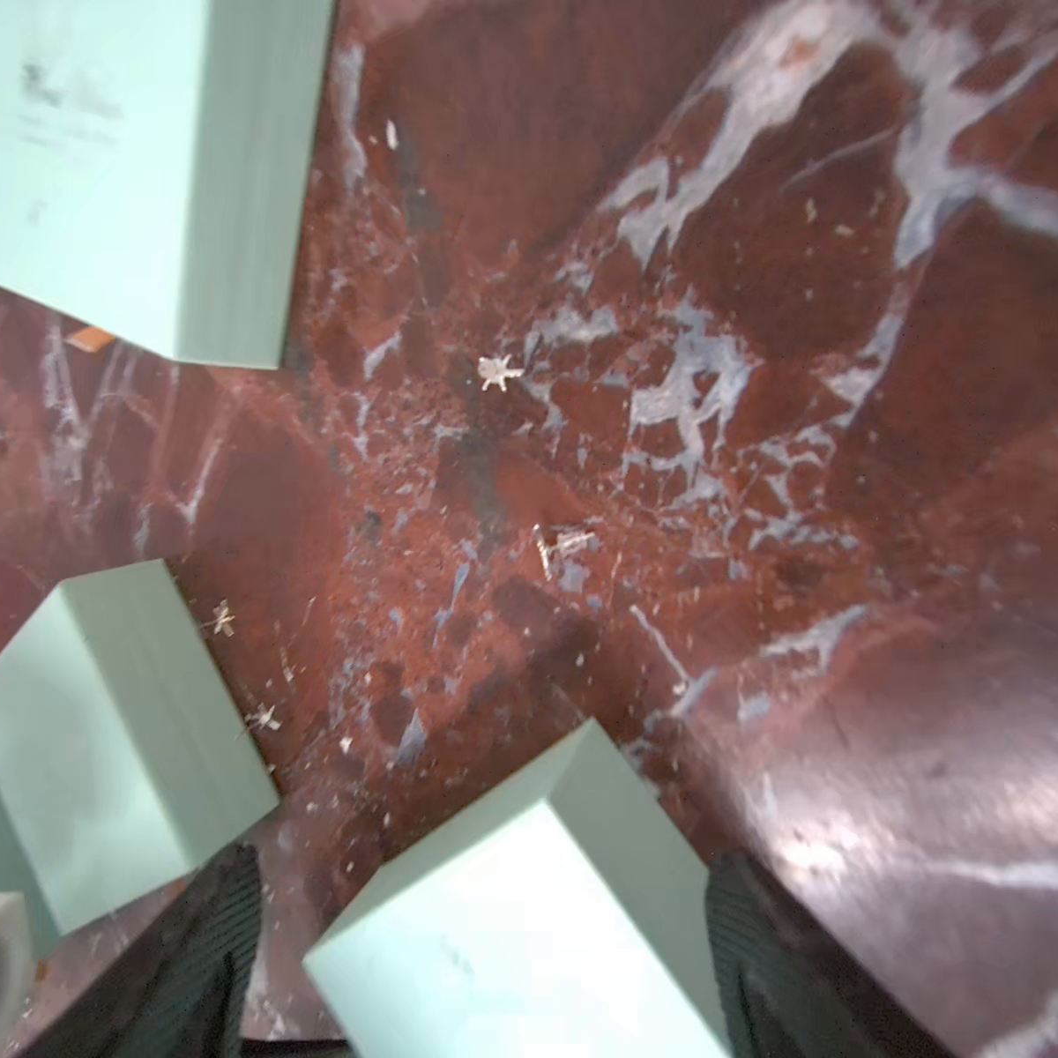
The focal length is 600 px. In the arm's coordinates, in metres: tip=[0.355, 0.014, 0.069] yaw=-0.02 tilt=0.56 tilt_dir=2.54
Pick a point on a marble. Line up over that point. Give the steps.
Marble: at (887, 509)
Where the gripper would land: (565, 755)
Offset right in the image ~ 0.055 m
Offset up in the image ~ 0.051 m
Image right, in the arm's axes = (cos(yaw), sin(yaw)) = (cos(-0.02), sin(-0.02)) = (1.000, -0.020)
Image up, in the arm's axes = (-sin(yaw), cos(yaw)) = (0.020, 1.000)
Move = offset right * image right + offset up * image up = 0.055 * (1.000, -0.020) + 0.051 * (0.020, 1.000) = (0.056, 0.050) m
New position = tip + move = (0.355, 0.014) + (0.056, 0.050) = (0.411, 0.064) m
Distance to move = sqrt(0.056**2 + 0.050**2) = 0.075 m
Already lined up (within 0.02 m)? 0.075 >= 0.02, so no
